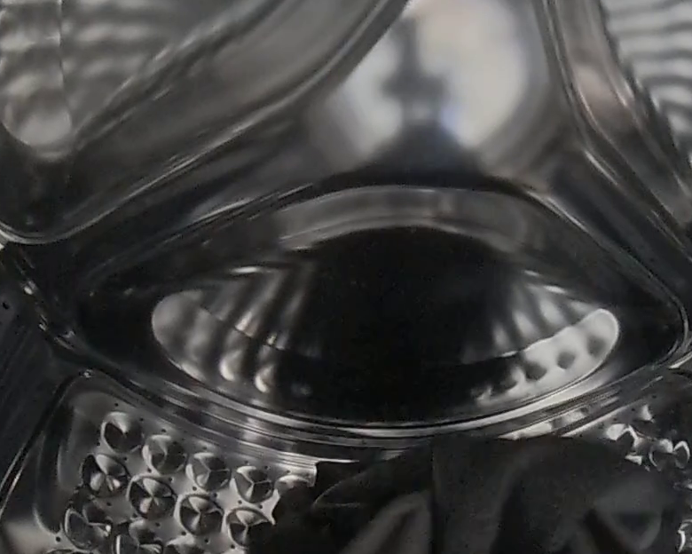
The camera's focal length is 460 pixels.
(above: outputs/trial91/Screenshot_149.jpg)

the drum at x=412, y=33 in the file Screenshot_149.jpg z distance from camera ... 15.9 centimetres
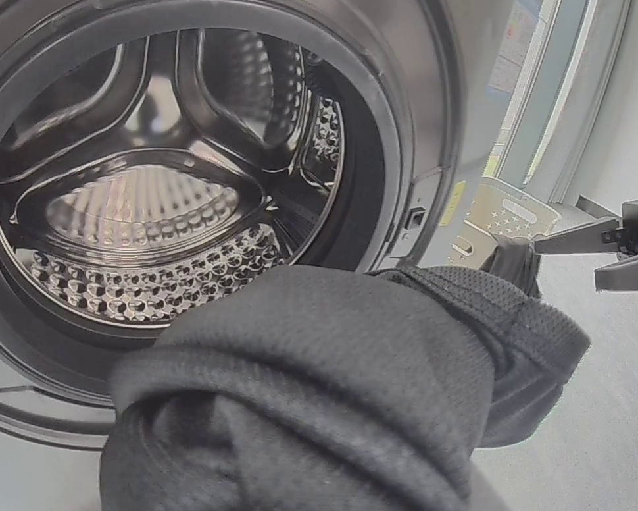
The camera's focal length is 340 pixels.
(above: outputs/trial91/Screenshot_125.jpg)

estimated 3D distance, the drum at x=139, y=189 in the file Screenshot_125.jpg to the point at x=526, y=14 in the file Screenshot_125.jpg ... 52.6 centimetres
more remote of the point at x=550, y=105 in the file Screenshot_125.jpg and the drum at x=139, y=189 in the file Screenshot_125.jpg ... the point at x=550, y=105 in the file Screenshot_125.jpg
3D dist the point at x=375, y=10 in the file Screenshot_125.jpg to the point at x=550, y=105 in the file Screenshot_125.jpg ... 196.0 centimetres
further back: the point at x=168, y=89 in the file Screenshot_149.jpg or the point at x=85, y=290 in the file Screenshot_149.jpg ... the point at x=85, y=290 in the file Screenshot_149.jpg
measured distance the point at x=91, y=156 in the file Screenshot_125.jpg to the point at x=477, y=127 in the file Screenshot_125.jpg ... 46.3 centimetres
